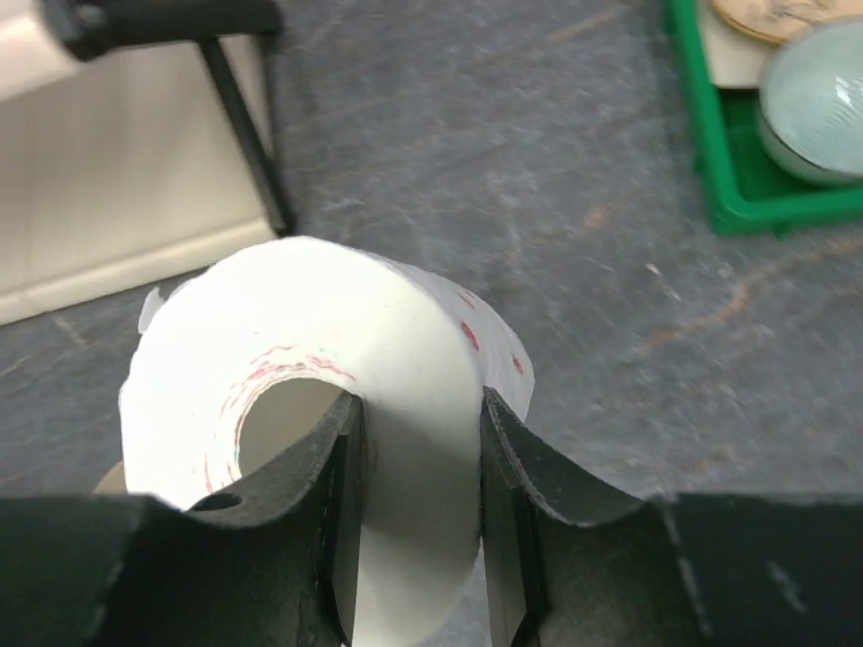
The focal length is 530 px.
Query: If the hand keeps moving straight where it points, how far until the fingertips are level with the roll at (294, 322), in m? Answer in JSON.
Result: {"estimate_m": 0.006}
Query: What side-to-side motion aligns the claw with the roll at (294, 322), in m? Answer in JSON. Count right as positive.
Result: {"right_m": -0.032}
